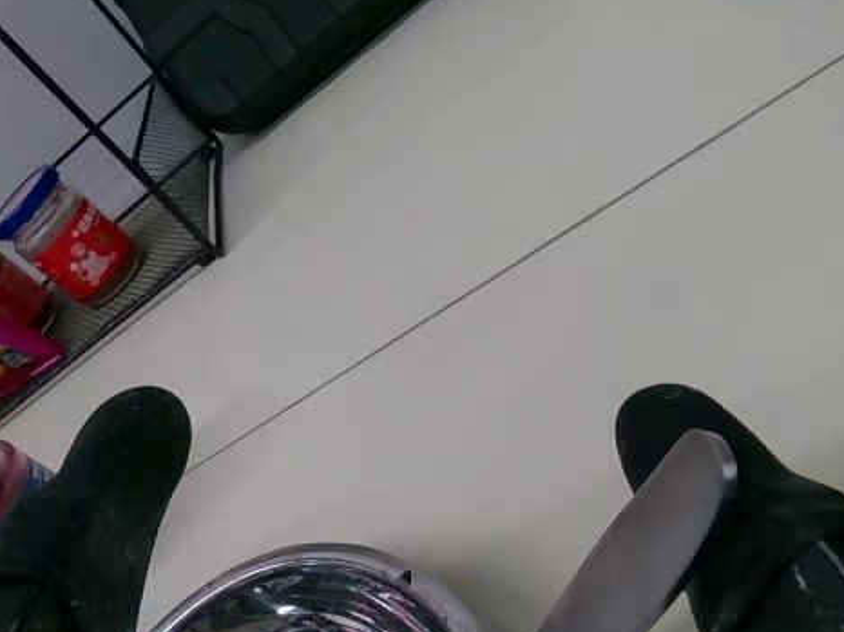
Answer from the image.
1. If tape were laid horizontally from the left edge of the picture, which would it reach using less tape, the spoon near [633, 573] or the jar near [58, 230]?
the jar
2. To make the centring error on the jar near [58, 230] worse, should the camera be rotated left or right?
right
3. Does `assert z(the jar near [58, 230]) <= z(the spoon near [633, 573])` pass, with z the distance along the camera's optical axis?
no
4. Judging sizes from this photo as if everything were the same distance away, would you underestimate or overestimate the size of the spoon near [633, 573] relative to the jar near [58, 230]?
overestimate
